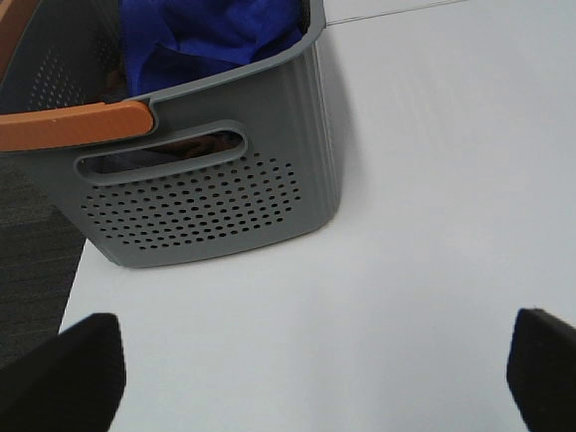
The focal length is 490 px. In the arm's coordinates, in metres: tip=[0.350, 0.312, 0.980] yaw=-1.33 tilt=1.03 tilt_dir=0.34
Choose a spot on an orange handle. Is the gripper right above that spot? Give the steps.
Orange handle: at (71, 123)
Going straight down, the gripper lands: below the picture
Offset right in the picture ~ -0.164 m
Offset up in the picture ~ 0.185 m
Picture right, in the arm's axes = (cos(yaw), sin(yaw)) = (cos(-1.33), sin(-1.33)) = (0.238, -0.971)
Picture up, in the arm's axes = (-sin(yaw), cos(yaw)) = (0.971, 0.238)
Move = offset right * picture right + offset up * picture up = -0.164 * (0.238, -0.971) + 0.185 * (0.971, 0.238) = (0.141, 0.203) m
Target = tip + move = (0.350, 0.312) + (0.141, 0.203) = (0.491, 0.515) m
Length of the move = sqrt(0.141**2 + 0.203**2) = 0.247 m
Lined up (within 0.02 m)? 0.247 >= 0.02, so no
